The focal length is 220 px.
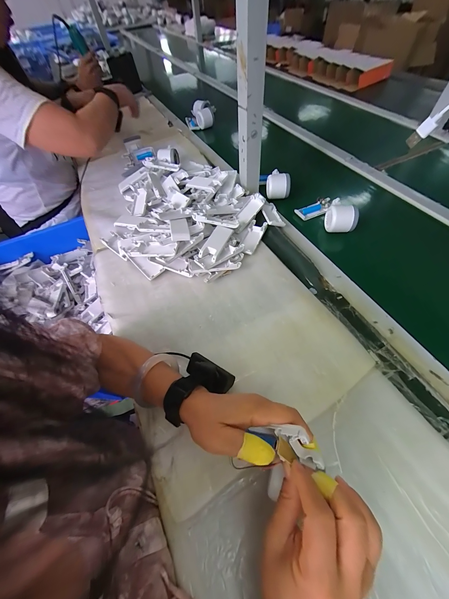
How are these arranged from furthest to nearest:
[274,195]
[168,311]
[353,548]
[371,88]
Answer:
1. [371,88]
2. [274,195]
3. [168,311]
4. [353,548]

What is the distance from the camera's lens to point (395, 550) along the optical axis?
24.2 centimetres

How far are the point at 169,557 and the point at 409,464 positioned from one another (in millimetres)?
306

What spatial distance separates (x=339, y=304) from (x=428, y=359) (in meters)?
0.149

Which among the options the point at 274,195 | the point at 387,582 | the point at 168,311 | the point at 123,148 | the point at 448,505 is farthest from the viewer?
the point at 123,148

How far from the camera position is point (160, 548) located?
0.240 m

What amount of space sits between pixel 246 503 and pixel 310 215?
0.570m

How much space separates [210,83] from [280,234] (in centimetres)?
141.8

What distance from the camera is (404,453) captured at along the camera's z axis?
0.285m

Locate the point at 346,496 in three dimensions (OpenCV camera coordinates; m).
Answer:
(0.097, 0.157, 0.177)

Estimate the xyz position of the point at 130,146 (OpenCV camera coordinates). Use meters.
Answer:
(-0.301, -0.490, 0.712)

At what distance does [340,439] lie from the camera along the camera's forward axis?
0.299 metres

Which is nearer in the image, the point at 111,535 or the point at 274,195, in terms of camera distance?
the point at 111,535

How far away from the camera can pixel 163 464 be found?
29.3 cm

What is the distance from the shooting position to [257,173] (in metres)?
0.584

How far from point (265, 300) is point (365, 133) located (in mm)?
1021

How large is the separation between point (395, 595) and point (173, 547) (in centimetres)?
23.4

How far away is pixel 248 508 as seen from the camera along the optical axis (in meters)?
0.267

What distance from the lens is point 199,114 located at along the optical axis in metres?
0.852

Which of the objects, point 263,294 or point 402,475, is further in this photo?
point 263,294

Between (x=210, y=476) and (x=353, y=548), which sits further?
(x=210, y=476)

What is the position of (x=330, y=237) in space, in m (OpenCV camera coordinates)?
(0.255, -0.149, 0.537)

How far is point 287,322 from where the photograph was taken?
0.386m
